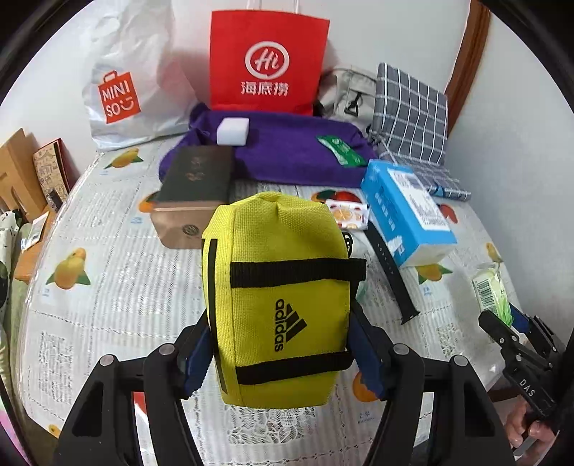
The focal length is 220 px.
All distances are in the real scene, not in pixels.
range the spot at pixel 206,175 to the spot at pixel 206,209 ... 5.0 centimeters
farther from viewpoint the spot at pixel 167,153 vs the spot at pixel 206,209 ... The spot at pixel 167,153
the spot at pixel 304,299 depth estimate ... 9.5 centimeters
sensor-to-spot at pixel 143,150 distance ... 33.5 centimeters
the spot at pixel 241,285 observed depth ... 8.8 centimeters
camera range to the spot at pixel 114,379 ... 5.1 centimeters
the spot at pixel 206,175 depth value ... 21.5 centimeters
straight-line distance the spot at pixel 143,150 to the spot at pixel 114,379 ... 42.7 centimeters
